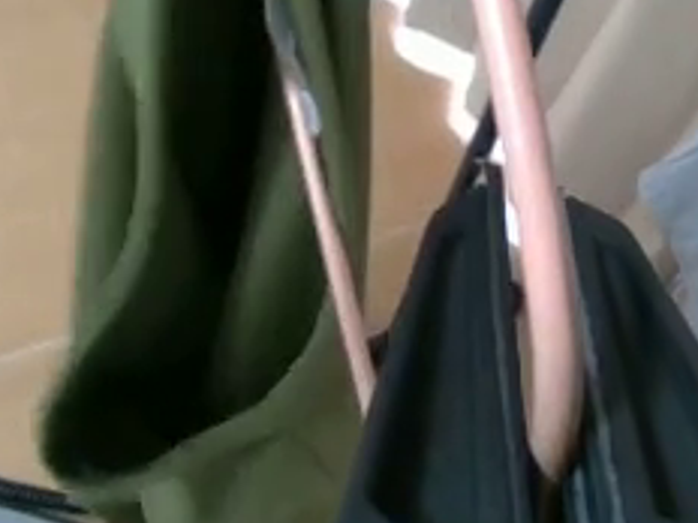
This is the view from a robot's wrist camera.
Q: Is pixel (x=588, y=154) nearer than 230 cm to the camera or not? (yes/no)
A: yes
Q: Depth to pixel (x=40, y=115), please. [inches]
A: 52.9
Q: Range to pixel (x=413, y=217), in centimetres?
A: 132.4
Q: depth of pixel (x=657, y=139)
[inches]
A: 45.0
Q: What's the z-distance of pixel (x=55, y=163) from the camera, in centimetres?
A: 130.7
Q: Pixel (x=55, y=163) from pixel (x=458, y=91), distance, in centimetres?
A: 55.6
